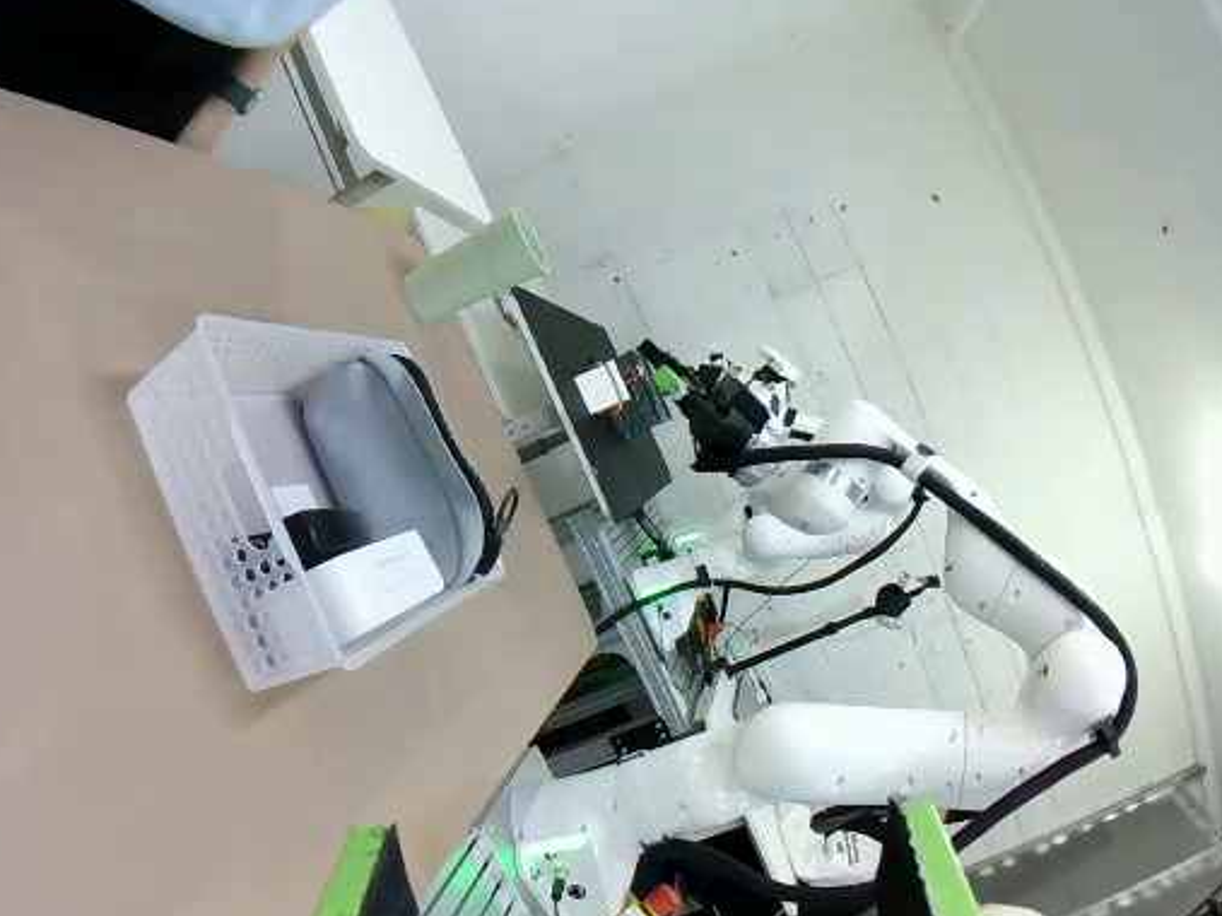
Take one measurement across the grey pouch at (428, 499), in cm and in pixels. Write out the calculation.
True size: about 19.6 cm
Edge pixels: (328, 372), (486, 573)
Size in pixels = sqrt((486 - 328)^2 + (573 - 372)^2) = 256 px
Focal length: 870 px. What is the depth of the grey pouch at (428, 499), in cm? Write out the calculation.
Distance from the camera = focal length * true size / size in pixels = 870 * 19.6 / 256 = 66.6 cm
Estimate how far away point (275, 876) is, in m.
0.43
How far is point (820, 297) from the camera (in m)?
3.21
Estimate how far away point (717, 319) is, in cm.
332.4
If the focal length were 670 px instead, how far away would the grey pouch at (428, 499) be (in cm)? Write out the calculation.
Distance from the camera = focal length * true size / size in pixels = 670 * 19.6 / 256 = 51.3 cm
